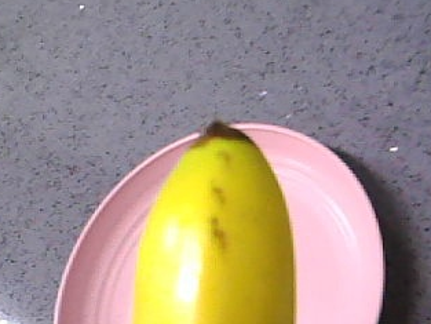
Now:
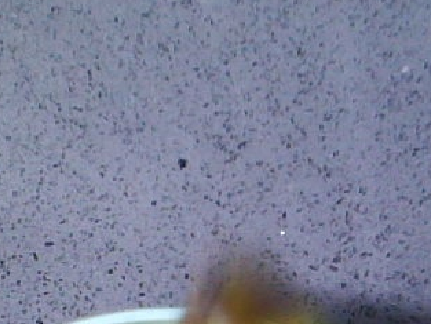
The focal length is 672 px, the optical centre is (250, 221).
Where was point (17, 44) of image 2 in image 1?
out of view
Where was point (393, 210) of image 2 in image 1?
out of view
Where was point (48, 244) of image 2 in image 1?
out of view
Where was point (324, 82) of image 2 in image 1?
out of view
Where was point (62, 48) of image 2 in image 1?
out of view
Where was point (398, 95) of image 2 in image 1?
out of view
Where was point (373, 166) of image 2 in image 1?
out of view
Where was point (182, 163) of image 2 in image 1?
out of view
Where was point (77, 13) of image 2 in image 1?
out of view
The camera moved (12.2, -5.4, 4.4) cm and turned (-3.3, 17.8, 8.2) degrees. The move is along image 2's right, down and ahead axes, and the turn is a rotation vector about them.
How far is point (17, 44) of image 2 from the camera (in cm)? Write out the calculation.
In image 1: out of view, so can't triangulate
Depth ≈ 34.1 cm
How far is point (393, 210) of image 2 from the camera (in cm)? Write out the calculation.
In image 1: out of view, so can't triangulate
Depth ≈ 27.1 cm
